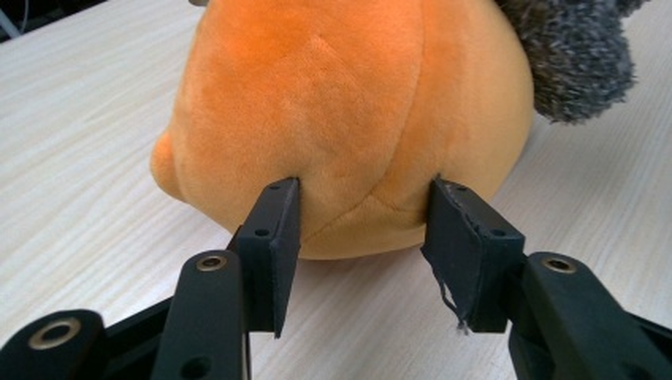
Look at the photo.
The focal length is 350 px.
What depth does the camera see the orange plush at <333, 102> at in cm? Answer: About 11.2 cm
distance camera the point at <102, 254>
Give it in cm. Answer: About 17.1 cm
Compute the depth difference, the point at <577, 171> minus the point at <609, 274>. Give it in cm. Answer: About 3.5 cm
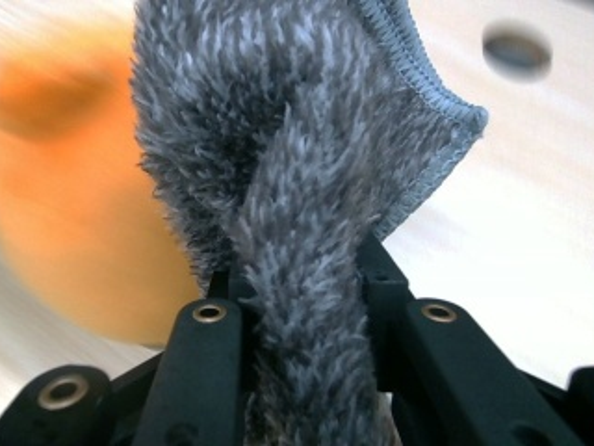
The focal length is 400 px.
What depth does the camera see the point at <559, 242> at in cm? Answer: About 24.5 cm
distance camera the cloth at <281, 119>
Give it in cm. Answer: About 8.1 cm
Compute the depth difference, the point at <580, 188> minus the point at <351, 394>. Give it in cm. Answer: About 19.1 cm
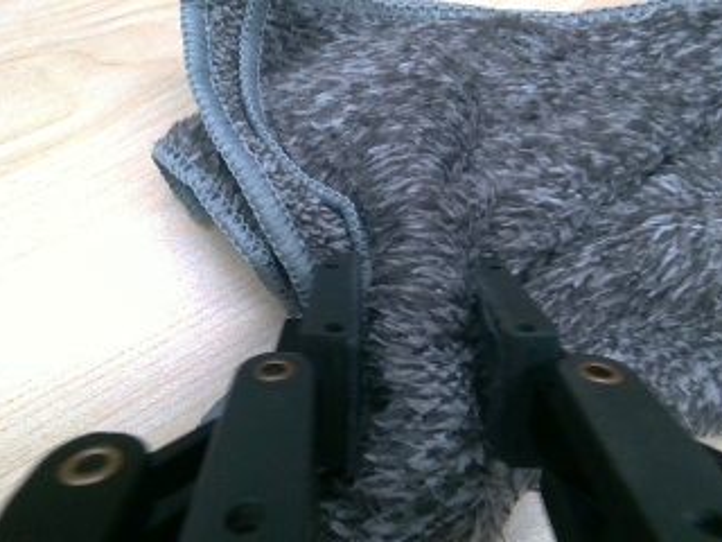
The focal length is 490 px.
What depth does the camera see the point at <145, 159> at in cm? Answer: About 13.3 cm
distance camera the cloth at <520, 170>
Give it in cm. Answer: About 11.5 cm
Compute the depth difference, the point at <3, 75> minus the point at <578, 213>. Give it in cm. Answer: About 3.0 cm
